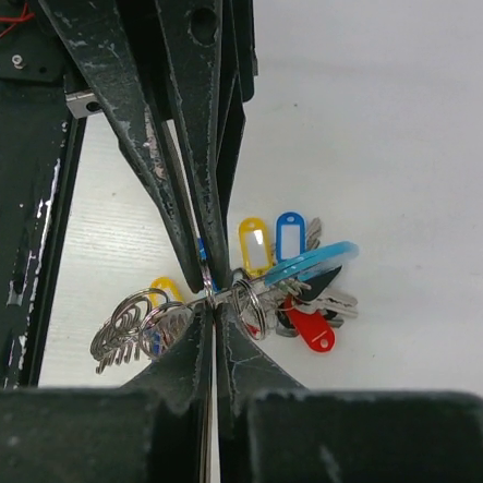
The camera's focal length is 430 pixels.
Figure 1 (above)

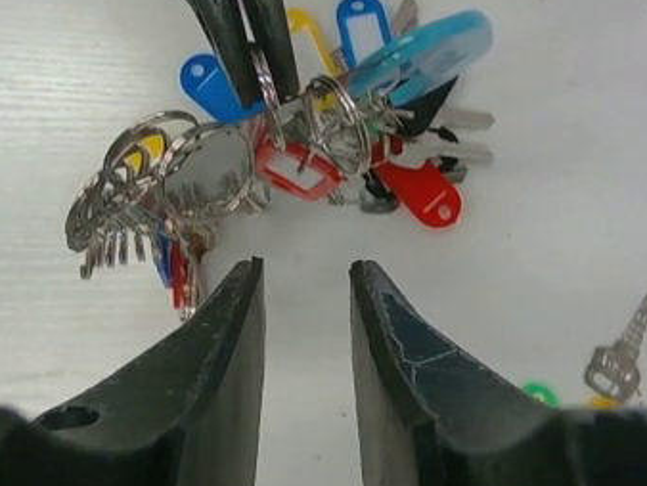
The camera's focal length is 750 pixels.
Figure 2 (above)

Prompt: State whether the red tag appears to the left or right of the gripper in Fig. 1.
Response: right

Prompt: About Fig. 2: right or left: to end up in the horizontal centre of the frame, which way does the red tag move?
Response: left

